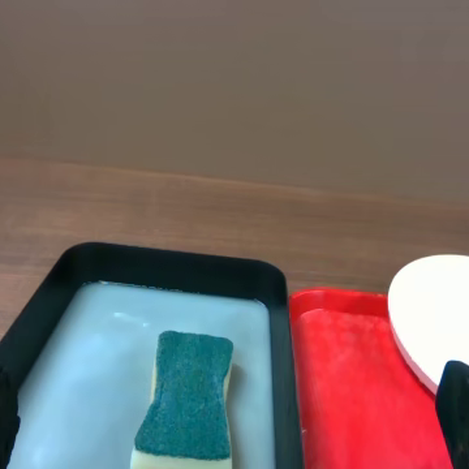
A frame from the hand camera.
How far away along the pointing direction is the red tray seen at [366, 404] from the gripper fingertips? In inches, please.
The red tray: 6 inches.
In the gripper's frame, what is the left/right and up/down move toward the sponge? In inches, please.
1 inch to the left and 5 inches down in the gripper's own frame.
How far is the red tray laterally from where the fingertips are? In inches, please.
My estimate is 4 inches to the right.
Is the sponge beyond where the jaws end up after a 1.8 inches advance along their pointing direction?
Yep.
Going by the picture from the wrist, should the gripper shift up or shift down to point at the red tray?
Down in the wrist-cam view.
